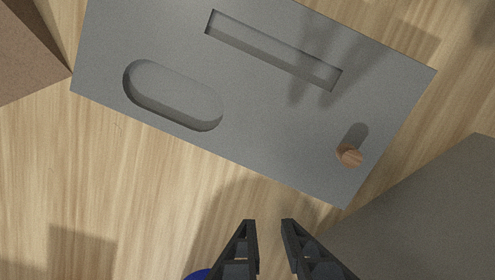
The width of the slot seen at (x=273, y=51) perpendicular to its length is 1.2 centimeters.
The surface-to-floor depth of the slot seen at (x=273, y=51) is 0.4 centimeters.
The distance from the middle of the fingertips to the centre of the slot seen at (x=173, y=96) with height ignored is 7.2 centimeters.
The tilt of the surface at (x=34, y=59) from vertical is 63 deg.
